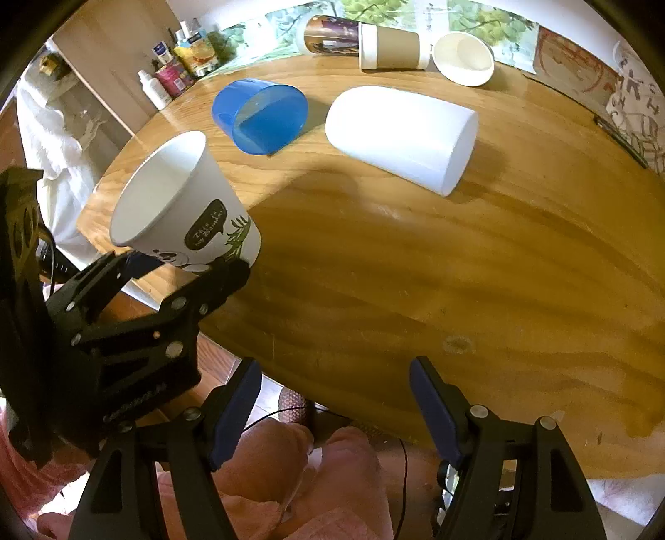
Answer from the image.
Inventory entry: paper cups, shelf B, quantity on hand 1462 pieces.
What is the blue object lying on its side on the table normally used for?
Holding drinks
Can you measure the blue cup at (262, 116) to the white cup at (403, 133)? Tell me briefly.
roughly 4.7 in
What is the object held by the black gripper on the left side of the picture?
A printed paper cup
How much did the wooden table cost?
Can't tell from the photo
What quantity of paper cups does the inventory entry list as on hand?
1462 pieces
